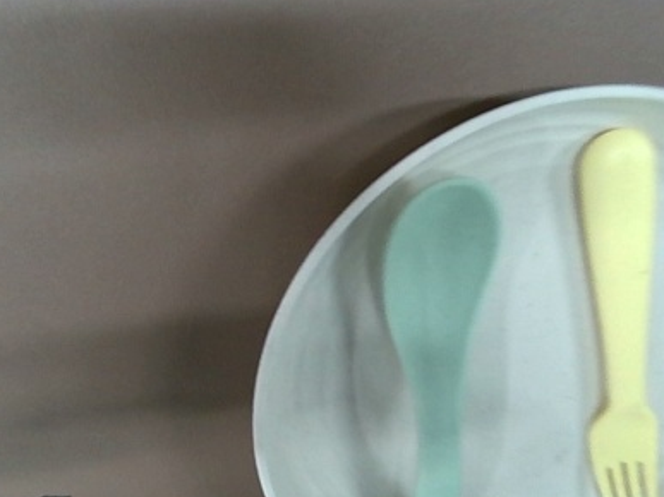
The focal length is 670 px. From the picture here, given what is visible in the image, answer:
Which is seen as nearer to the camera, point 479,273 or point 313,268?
point 313,268

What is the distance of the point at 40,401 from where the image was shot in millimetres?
206

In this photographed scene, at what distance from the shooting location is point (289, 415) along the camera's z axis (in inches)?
8.73

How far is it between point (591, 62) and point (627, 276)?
73mm

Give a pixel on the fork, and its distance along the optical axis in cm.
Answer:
(620,311), 23.4 cm

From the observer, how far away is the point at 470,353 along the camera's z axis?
0.234 metres

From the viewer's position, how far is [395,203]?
20.8 cm

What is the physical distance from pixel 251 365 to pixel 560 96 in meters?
0.126

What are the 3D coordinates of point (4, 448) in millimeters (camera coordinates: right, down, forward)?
(-107, 65, 209)

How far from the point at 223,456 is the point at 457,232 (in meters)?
0.112

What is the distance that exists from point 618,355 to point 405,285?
9.3 cm

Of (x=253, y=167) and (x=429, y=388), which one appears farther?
(x=429, y=388)

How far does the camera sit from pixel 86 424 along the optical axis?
0.697ft

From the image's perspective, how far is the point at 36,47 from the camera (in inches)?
6.82

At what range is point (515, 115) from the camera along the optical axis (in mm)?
199

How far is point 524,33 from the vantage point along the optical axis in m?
0.201

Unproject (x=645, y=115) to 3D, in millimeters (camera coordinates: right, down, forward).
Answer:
(97, -41, 209)

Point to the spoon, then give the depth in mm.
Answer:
(438, 336), 218 mm

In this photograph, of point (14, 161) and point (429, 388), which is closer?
point (14, 161)
